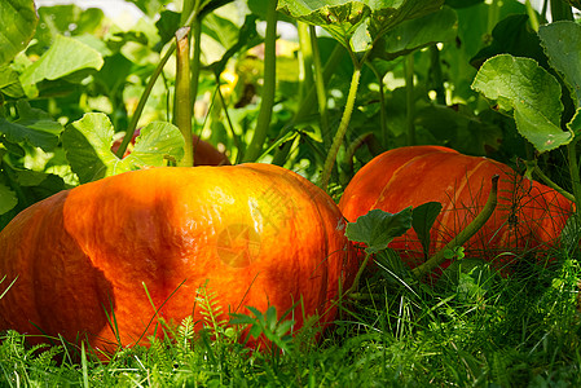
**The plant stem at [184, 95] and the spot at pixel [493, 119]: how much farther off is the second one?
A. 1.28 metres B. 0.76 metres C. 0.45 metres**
C.

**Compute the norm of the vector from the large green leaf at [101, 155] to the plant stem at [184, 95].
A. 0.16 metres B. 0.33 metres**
A.

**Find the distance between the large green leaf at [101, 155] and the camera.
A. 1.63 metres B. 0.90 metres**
A.

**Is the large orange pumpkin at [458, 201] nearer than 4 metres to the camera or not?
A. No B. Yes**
B.

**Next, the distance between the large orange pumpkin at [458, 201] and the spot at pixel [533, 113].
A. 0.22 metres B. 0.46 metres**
A.

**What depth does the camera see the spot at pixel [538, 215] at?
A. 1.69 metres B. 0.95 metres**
A.

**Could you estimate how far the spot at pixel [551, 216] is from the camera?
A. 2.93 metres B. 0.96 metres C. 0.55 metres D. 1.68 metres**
D.

